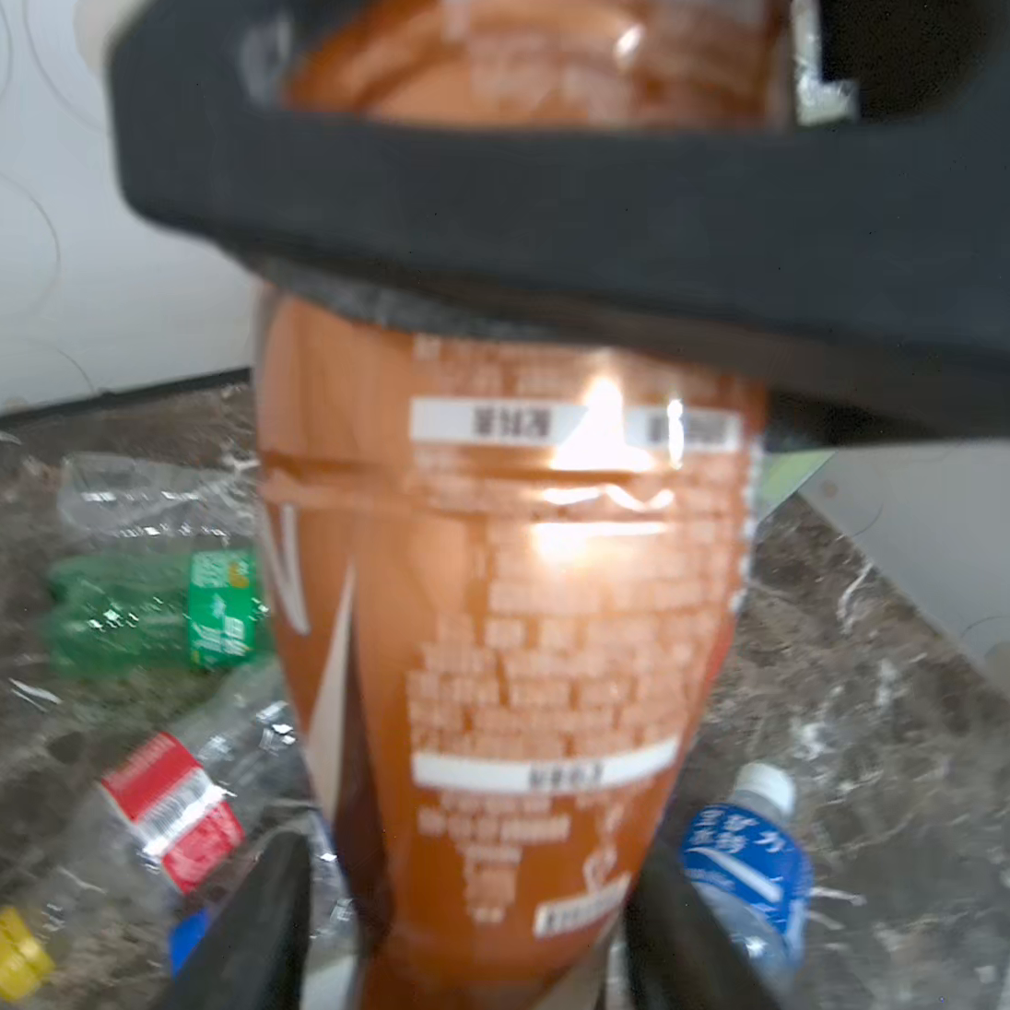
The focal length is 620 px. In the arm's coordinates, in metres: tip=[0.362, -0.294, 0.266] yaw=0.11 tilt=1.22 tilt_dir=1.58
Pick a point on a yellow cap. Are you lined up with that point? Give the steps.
Yellow cap: at (12, 959)
Where the gripper would land if it went straight down: (457, 873)
Error right in the image ≈ -0.117 m
Error up in the image ≈ 0.019 m, after correcting for the viewing angle (in raw pixels, the point is below the landing spot)
Image right, in the arm's axes = (cos(yaw), sin(yaw)) = (cos(0.11), sin(0.11)) = (0.994, 0.110)
Image up, in the arm's axes = (-sin(yaw), cos(yaw)) = (-0.110, 0.994)
Move = error right · image right + error up · image up = -0.117 · (0.994, 0.110) + 0.019 · (-0.110, 0.994) = (-0.118, 0.006) m
Goal = tip + move = (0.362, -0.294) + (-0.118, 0.006) = (0.244, -0.288) m
Length of the move = √((-0.118)² + 0.006²) = 0.118 m
Lined up (within 0.02 m)? 0.118 ≥ 0.02, so no
